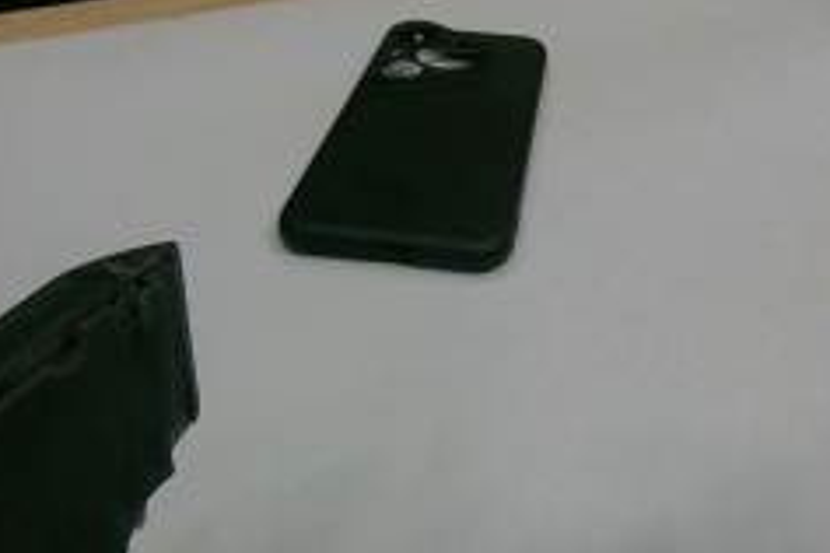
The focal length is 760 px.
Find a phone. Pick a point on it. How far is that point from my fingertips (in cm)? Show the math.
Where the fingertips would meet: pixel (558, 299), depth ≈ 11.4 cm
Phone: pixel (407, 190), depth ≈ 26.2 cm
Ahead = object depth - fingertip depth = 26.2 - 11.4 = 14.8 cm
Right of the fingertips ≈ -3.9 cm
Down from the fingertips ≈ -2.8 cm
Straight-line distance = √(ahead² + right² + down²) = √(14.8² + (-3.9)² + (-2.8)²) = 15.6 cm
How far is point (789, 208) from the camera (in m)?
0.278
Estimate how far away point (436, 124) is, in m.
0.295
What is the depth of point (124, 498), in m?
0.074
